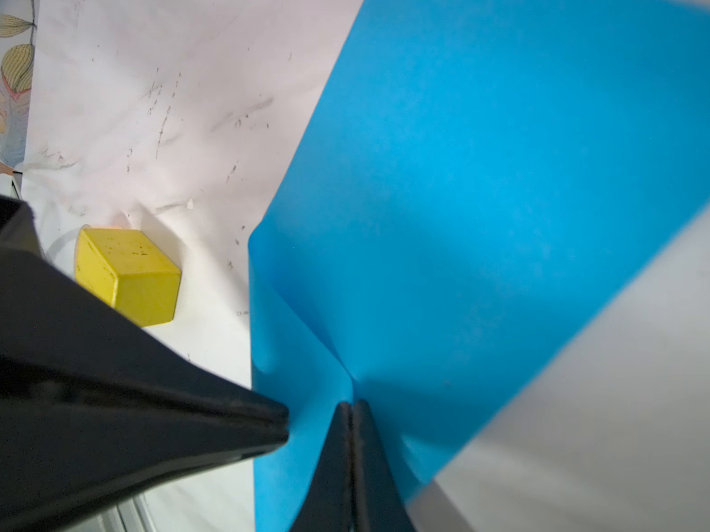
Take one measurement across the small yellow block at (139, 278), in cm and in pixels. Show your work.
Real size ≈ 6.5 cm
Endpoints: (79, 236), (175, 303)
Size in the image = √((175 − 79)² + (303 − 236)²) = 117 px
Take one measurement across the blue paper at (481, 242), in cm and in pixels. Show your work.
Real size ≈ 9.6 cm
Endpoints: (325, 88), (574, 334)
Size in the image = √((574 − 325)² + (334 − 88)²) = 350 px
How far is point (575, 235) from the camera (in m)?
0.06
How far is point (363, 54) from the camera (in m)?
0.09
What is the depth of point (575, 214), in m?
0.06
